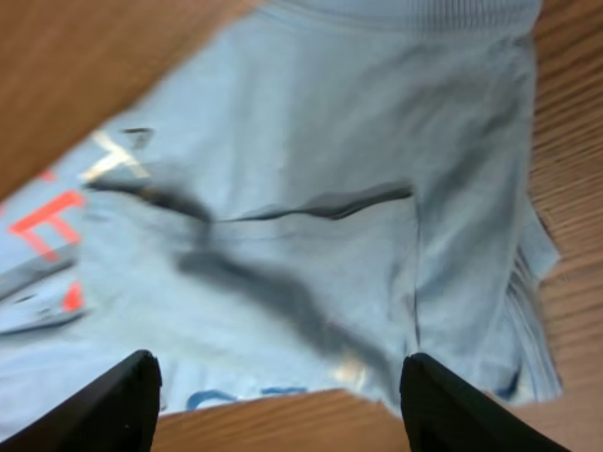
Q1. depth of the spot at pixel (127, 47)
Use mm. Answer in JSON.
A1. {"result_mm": 168}

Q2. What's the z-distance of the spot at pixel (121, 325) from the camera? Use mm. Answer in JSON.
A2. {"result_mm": 232}

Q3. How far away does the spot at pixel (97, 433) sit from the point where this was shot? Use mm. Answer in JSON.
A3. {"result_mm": 64}

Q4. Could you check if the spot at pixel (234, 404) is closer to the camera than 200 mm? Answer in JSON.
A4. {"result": false}

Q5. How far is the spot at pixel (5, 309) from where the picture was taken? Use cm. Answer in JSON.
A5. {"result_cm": 26}

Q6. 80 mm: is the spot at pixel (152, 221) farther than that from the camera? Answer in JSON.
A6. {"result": true}

